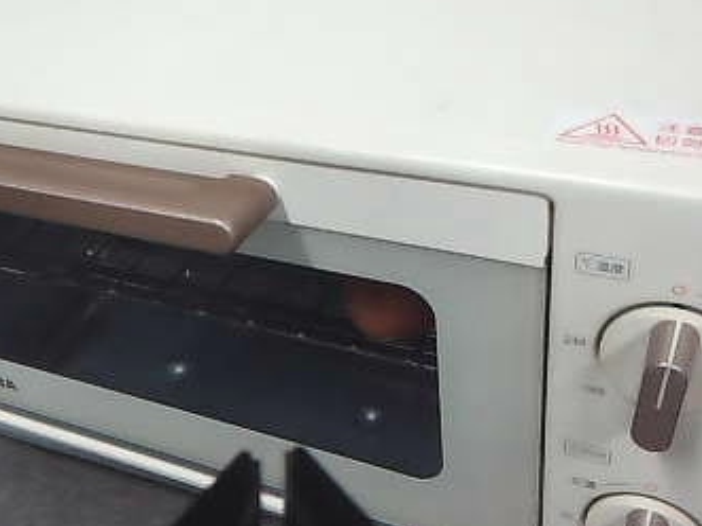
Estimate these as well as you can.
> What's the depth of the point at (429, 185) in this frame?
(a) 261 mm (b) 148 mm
(a)
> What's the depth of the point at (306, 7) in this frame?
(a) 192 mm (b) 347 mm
(b)
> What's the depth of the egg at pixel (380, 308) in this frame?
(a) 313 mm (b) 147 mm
(a)
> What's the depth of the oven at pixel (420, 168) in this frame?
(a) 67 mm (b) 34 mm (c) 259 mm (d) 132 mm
(c)
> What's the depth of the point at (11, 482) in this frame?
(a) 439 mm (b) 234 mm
(a)
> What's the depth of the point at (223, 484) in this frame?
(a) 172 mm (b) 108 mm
(b)
